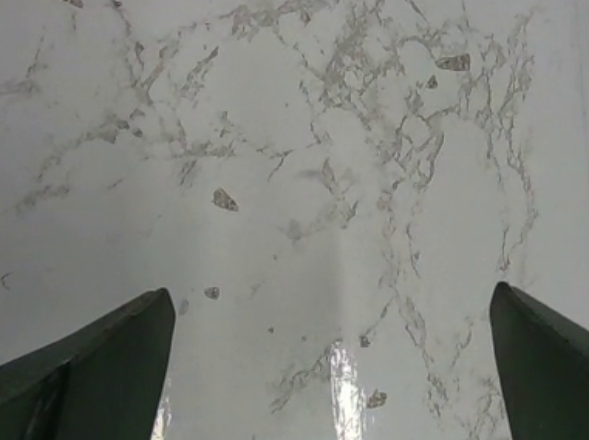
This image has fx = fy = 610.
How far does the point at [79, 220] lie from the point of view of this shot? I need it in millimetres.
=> I'd say 196 mm.
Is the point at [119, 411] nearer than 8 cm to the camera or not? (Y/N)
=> N
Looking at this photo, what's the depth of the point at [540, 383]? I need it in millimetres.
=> Roughly 109 mm from the viewpoint.
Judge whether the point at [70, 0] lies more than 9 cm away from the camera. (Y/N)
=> Y
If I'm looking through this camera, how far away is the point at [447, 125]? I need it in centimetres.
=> 29.1 cm, roughly.
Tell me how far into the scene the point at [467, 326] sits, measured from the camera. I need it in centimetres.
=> Approximately 28.2 cm.
